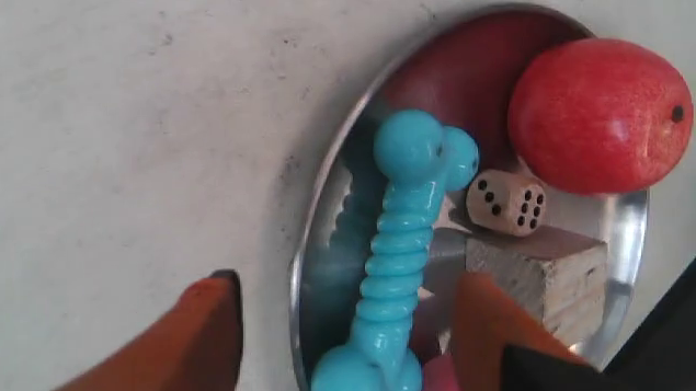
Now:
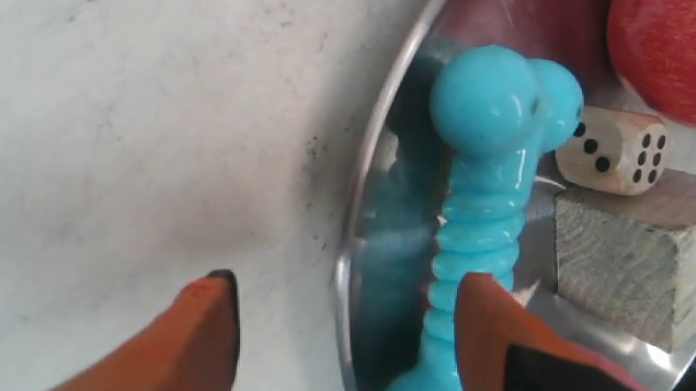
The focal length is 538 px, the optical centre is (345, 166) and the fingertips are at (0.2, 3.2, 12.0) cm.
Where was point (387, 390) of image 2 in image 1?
[323, 358]
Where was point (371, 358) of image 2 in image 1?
[313, 334]
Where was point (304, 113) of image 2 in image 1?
[286, 138]
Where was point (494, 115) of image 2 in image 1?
[413, 153]
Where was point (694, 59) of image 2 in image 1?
[558, 139]
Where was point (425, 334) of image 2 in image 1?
[355, 317]
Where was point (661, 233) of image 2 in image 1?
[534, 262]
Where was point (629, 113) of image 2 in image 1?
[517, 175]
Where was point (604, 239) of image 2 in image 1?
[497, 268]
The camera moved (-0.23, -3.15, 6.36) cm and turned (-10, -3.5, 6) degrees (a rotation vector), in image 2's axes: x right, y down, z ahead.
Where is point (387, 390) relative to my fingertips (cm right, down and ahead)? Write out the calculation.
Same point in image 1: (323, 358)
Lens distortion: small
Corrected for the turn = (323, 358) rotated by (10, 3.5, -6) degrees = (371, 257)
Parallax in y = 257 - 390 = -133 px
Pixels from centre = 257 - 166 = 91 px
Depth = (focal length · move down - pixels from centre · move ahead) / parallax = (538 · (-3.15) - 91 · 6.36) / (-133) = (-1694.7 - 578.76) / (-133) = -2273.46 / (-133) = 17.1 cm
Right of the camera = (x - centre x) · depth / focal length = (387 - 345) · 17.1 / 538 = 1.3 cm
Down from the camera = (y - centre y) · depth / focal length = (390 - 166) · 17.1 / 538 = 7.1 cm
From the fingertips = (right, down, depth) - fingertips = (1.3, 7.1, 17.1) - (0.2, 3.2, 12.0) = (1.1, 3.9, 5.1) cm
Would closing now pinch that exact spot? no
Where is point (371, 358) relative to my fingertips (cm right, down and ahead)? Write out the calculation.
Same point in image 1: (313, 334)
Lens distortion: small
Corrected for the turn = (313, 334) rotated by (10, 3.5, -6) degrees = (359, 236)
Parallax in y = 236 - 358 = -122 px
Pixels from centre = 236 - 166 = 70 px
Depth = (focal length · move down - pixels from centre · move ahead) / parallax = (538 · (-3.15) - 70 · 6.36) / (-122) = (-1694.7 - 445.2) / (-122) = -2139.9 / (-122) = 17.5 cm
Right of the camera = (x - centre x) · depth / focal length = (371 - 345) · 17.5 / 538 = 0.8 cm
Down from the camera = (y - centre y) · depth / focal length = (358 - 166) · 17.5 / 538 = 6.2 cm
From the fingertips = (right, down, depth) - fingertips = (0.8, 6.2, 17.5) - (0.2, 3.2, 12.0) = (0.6, 3.0, 5.5) cm
Would closing now pinch that exact spot? no
